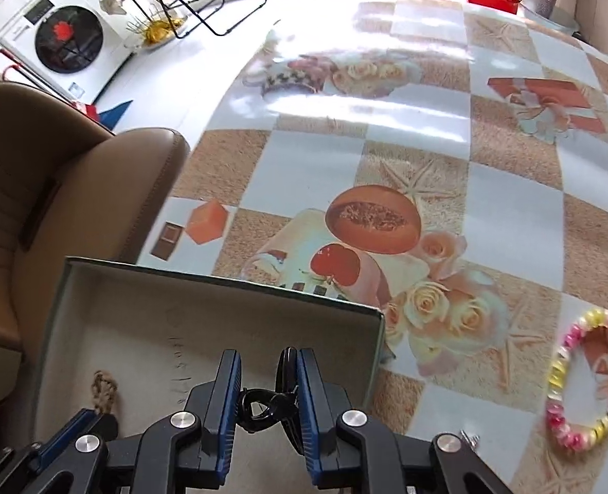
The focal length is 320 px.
### Please give distance of the surface at (14, 415) from the tablecloth at (429, 160).
Options: 717.1 cm | 171.5 cm | 445.1 cm | 276.3 cm
171.5 cm

### What's the spatial distance between the surface at (294, 102) and the surface at (144, 308)?
Options: 18.0 cm | 28.9 cm | 11.2 cm
18.0 cm

### Distance of the tablecloth at (429, 160) from the lens?
Options: 17.4 cm | 37.0 cm
17.4 cm

### depth of the surface at (486, 173)
Options: 16.2 cm | 7.4 cm
16.2 cm

### How far is the surface at (241, 492) from me, looking through this camera?
Options: 12.4 cm | 26.2 cm
12.4 cm

### Could you tell me how far apart the surface at (486, 173) and the surface at (454, 201) really are?
Options: 0.4 cm | 1.6 cm | 3.0 cm | 0.8 cm
3.0 cm

